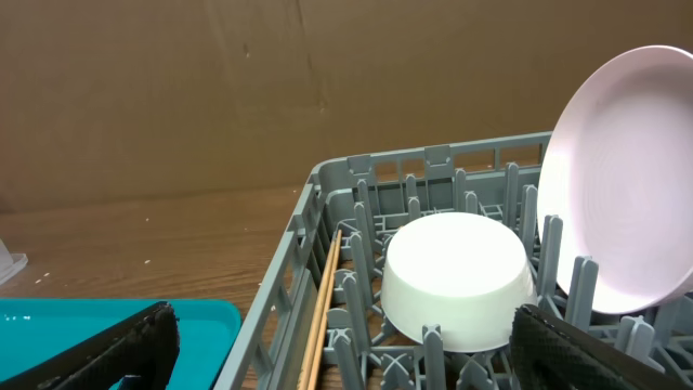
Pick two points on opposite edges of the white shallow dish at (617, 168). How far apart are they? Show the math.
Physical size ≈ 17.9 cm
Edges: (615, 57), (615, 313)
Apparent size = 313 − 57 = 256 px
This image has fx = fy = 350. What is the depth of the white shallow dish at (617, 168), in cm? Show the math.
Distance = focal length × physical size ÷ apparent size = 350 × 17.9 ÷ 256 = 24.5 cm
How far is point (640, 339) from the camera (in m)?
0.178
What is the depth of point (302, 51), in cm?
55.6
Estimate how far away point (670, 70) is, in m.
0.219
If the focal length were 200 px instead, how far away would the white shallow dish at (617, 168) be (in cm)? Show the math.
Distance = focal length × physical size ÷ apparent size = 200 × 17.9 ÷ 256 = 14.0 cm
